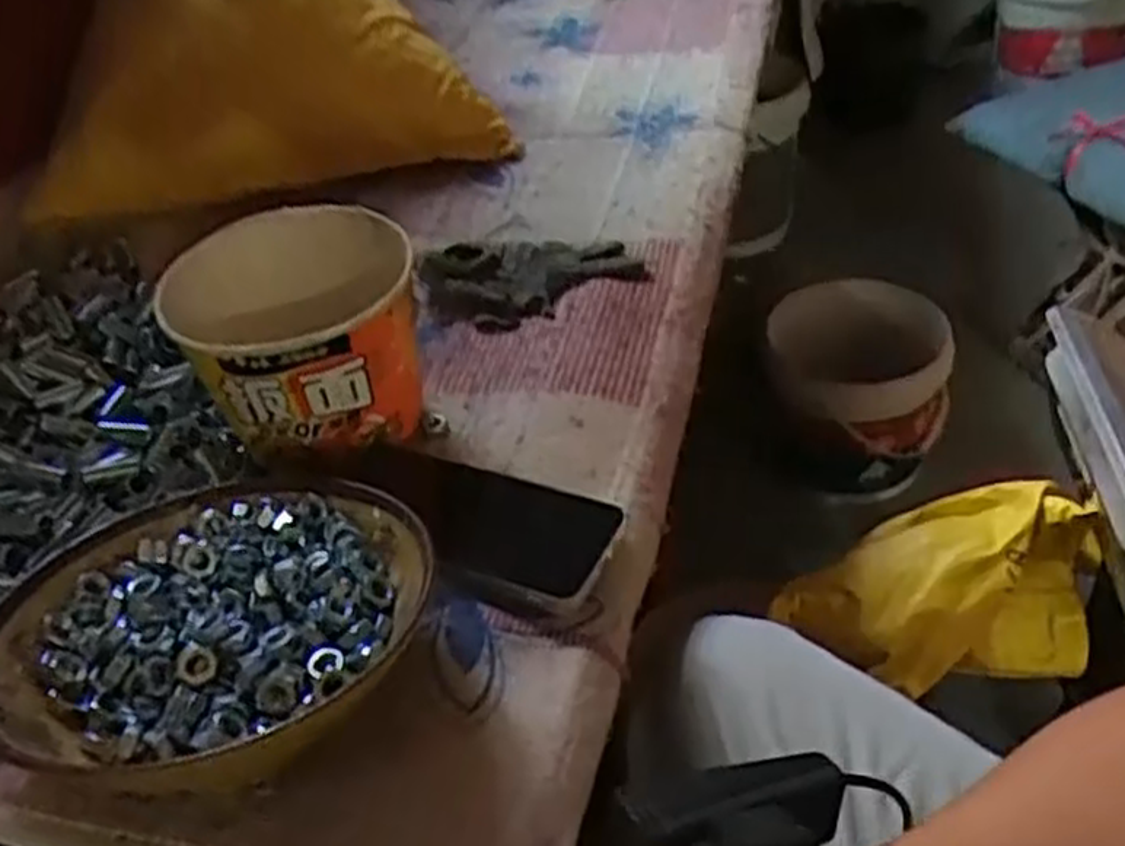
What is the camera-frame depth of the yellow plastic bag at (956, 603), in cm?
77.3
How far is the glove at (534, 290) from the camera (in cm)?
76.5
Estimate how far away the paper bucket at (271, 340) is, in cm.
60.7
